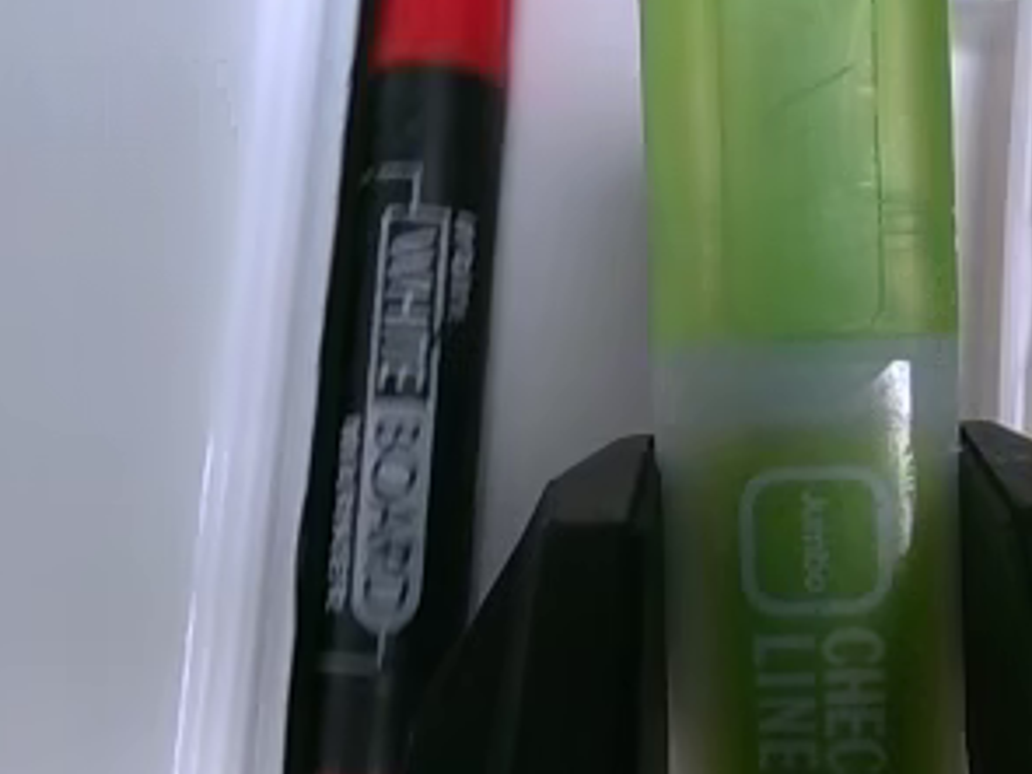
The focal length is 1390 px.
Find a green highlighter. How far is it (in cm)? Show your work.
Pixel: (792, 36)
Endpoints: (662, 480), (952, 471)
Apparent size = sqrt((952 - 662)**2 + (480 - 471)**2) = 290 px
Real size ~ 2.3 cm
Distance = focal length * real size / apparent size = 1390 * 2.3 / 290 = 11.0 cm
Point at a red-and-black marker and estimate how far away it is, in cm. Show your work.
Pixel: (390, 527)
Endpoints: (327, 327), (484, 339)
Apparent size = sqrt((484 - 327)**2 + (339 - 327)**2) = 157 px
Real size ~ 1.9 cm
Distance = focal length * real size / apparent size = 1390 * 1.9 / 157 = 16.8 cm
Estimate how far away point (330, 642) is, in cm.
16.2
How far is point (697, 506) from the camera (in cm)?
11.1
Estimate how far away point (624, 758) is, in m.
0.083
